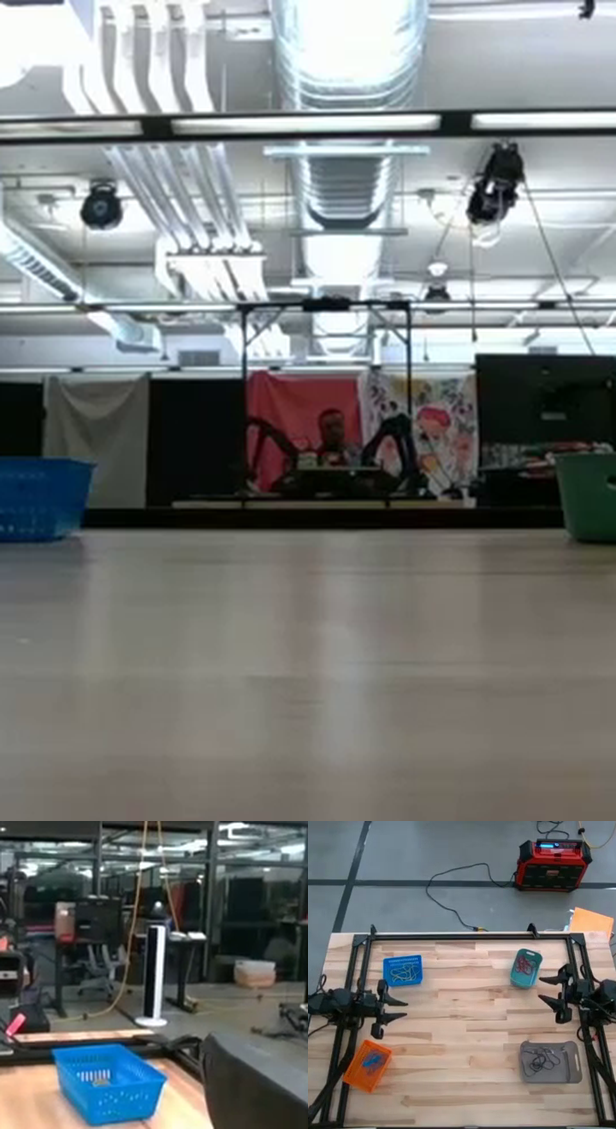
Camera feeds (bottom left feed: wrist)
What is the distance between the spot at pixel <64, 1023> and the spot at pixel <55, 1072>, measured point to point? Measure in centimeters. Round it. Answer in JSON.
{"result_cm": 310}
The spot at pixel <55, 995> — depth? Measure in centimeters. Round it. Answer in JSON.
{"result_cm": 422}
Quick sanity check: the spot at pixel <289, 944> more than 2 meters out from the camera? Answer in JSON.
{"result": true}
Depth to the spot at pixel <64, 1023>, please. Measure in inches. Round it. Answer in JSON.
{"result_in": 148}
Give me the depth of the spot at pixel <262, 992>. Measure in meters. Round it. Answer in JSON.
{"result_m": 5.58}
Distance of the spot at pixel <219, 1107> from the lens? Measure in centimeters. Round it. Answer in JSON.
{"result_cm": 10}
